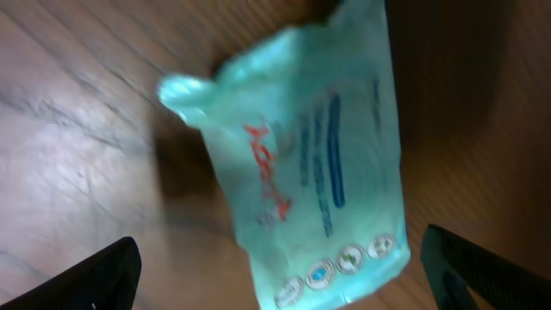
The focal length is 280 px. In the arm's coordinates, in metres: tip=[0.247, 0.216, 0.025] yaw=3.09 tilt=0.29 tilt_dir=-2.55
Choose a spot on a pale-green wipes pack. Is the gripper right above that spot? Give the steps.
Pale-green wipes pack: at (314, 147)
Spot straight below the gripper: (264, 235)
Gap right in the picture: about 0.018 m
Gap up in the picture: about 0.034 m
Picture right, in the arm's axes = (cos(yaw), sin(yaw)) = (cos(3.09), sin(3.09)) = (-0.999, 0.052)
Picture up, in the arm's axes = (-sin(yaw), cos(yaw)) = (-0.052, -0.999)
Move = gap right * picture right + gap up * picture up = 0.018 * (-0.999, 0.052) + 0.034 * (-0.052, -0.999) = (-0.020, -0.033) m
New position = tip + move = (0.247, 0.216) + (-0.020, -0.033) = (0.227, 0.183) m
Length of the move = sqrt((-0.020)^2 + (-0.033)^2) = 0.039 m
Lined up (within 0.02 m)? 0.039 >= 0.02, so no
